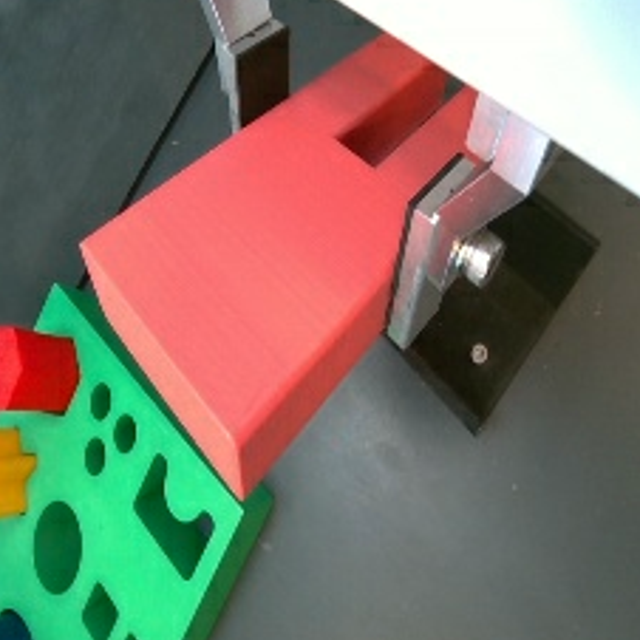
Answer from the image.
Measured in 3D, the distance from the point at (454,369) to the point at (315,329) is 205 mm.
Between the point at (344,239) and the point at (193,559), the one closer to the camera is the point at (344,239).
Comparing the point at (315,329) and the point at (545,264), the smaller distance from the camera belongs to the point at (315,329).
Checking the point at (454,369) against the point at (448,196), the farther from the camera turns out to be the point at (454,369).
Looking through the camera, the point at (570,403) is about 279 mm away.
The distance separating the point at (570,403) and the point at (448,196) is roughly 217 mm.
